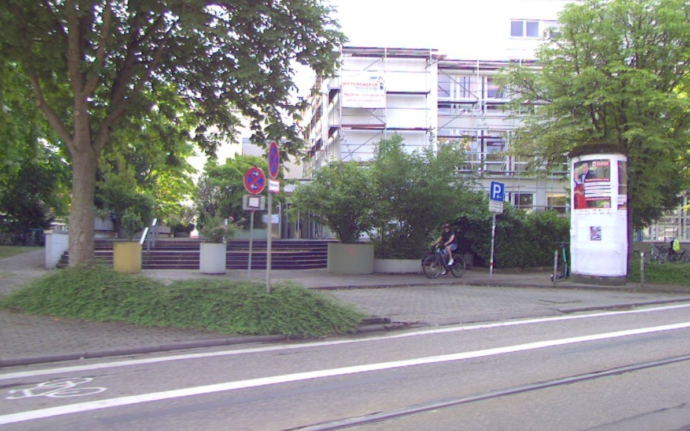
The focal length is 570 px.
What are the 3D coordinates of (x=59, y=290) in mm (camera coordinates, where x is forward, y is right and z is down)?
(11518, -6098, 1541)

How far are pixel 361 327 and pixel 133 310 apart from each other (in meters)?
4.01

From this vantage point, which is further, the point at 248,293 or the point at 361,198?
the point at 361,198

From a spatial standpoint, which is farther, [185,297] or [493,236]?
[493,236]

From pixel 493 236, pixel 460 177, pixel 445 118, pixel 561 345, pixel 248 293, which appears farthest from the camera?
pixel 445 118

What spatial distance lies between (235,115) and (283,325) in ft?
25.2

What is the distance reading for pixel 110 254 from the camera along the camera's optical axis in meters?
21.3

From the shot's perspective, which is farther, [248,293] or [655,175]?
[655,175]

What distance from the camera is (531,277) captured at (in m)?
19.7

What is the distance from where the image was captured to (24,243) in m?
26.2

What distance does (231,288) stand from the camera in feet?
33.9

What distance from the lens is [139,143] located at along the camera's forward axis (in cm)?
1092

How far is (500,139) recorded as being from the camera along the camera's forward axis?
41676mm

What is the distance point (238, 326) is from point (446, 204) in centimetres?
1232

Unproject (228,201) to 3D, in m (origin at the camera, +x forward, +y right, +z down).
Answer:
(28.76, -6.02, -0.70)

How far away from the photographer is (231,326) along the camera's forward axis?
29.5 feet

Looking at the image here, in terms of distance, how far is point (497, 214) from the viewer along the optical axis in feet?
78.8

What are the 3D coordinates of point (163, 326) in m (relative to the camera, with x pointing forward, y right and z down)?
(8.63, -2.85, 1.68)

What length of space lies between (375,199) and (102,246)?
10908 millimetres

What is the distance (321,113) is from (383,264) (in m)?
8.49

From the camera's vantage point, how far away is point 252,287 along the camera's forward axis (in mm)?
10259

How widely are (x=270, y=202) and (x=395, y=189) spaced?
27.0 feet

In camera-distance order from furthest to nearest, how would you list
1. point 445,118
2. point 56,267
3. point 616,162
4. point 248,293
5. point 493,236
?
1. point 445,118
2. point 493,236
3. point 616,162
4. point 56,267
5. point 248,293
